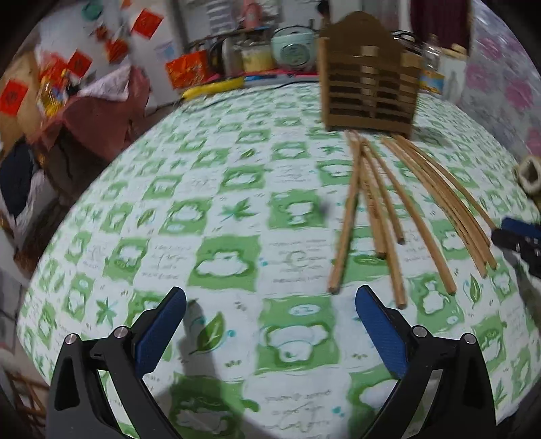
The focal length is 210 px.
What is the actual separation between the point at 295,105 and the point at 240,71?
29.85 inches

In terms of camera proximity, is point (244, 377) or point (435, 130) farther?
point (435, 130)

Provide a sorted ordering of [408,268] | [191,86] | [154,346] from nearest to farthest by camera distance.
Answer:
[154,346]
[408,268]
[191,86]

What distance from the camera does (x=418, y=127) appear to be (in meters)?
0.275

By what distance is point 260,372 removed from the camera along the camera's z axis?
88mm

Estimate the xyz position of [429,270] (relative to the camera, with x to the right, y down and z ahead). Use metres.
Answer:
(0.112, 0.028, 0.115)

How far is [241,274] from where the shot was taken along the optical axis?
0.420 feet

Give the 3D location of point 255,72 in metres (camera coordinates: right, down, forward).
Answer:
(-0.076, -0.751, 0.776)

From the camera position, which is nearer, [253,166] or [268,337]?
[268,337]

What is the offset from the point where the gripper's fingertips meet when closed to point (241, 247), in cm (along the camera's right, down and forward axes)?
(-2.0, -2.3, 1.1)

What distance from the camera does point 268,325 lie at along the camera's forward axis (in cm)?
10.5

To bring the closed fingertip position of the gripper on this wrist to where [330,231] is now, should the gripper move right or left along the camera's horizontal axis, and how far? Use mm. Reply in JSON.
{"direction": "right", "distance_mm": 42}

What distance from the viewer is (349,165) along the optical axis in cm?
19.9

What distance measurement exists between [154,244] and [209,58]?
3.426 feet

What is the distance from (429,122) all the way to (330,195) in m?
0.358

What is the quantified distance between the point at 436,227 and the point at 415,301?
7.7cm

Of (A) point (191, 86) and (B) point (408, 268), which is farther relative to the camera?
(A) point (191, 86)

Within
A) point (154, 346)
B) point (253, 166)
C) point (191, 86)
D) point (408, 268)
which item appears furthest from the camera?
point (191, 86)

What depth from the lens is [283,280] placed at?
12.3 centimetres

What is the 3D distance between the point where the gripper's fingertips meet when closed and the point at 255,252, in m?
0.024

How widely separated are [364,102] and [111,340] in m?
0.336

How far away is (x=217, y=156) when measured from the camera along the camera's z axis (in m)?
0.232

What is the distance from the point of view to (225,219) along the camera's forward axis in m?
0.161

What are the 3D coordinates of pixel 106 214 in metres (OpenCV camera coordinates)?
(-0.193, -0.019, 0.186)

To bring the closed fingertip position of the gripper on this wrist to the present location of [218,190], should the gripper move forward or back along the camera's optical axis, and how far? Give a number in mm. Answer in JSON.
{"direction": "forward", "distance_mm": 57}

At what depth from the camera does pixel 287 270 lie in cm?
12.7

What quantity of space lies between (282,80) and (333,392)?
835 millimetres
